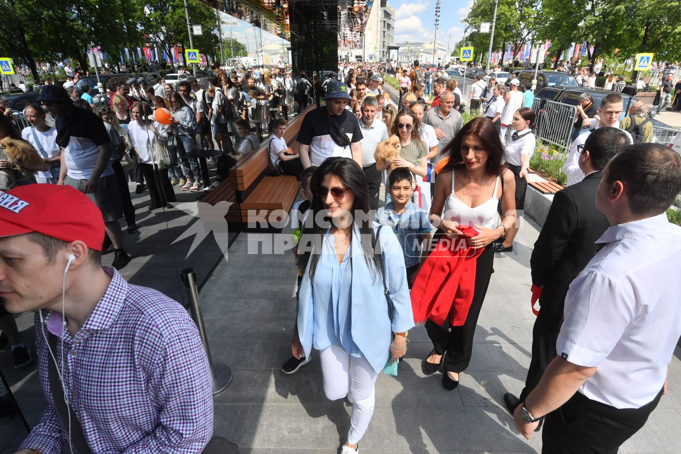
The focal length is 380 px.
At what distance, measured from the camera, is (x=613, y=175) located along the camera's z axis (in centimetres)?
153

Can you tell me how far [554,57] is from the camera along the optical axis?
147 ft

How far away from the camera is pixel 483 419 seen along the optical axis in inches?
111

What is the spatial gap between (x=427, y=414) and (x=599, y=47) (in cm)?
3281

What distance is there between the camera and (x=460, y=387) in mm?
3122

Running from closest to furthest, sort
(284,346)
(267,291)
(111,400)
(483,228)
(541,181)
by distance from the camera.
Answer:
(111,400)
(483,228)
(284,346)
(267,291)
(541,181)

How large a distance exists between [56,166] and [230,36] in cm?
452

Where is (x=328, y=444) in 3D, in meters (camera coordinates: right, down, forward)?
(-0.08, 1.54, 2.65)

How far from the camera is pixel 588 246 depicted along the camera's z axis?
7.12 feet

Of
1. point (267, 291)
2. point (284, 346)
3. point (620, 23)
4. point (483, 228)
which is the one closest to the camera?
point (483, 228)

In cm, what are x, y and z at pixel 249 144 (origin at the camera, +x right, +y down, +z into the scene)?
(-171, -156, 718)

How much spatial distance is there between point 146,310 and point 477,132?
7.64 ft

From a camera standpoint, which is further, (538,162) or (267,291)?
(538,162)

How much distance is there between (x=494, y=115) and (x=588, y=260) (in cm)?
877

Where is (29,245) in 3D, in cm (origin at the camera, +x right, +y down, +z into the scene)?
(-88, 5, 107)

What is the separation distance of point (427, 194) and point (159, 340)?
359 cm

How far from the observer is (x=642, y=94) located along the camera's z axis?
76.7ft

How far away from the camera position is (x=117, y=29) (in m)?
3.70

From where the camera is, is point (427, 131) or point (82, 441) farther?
point (427, 131)

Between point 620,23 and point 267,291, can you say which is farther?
point 620,23

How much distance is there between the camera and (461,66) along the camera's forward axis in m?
51.4

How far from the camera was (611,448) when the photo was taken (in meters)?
1.60

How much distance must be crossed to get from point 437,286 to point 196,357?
2.03 meters
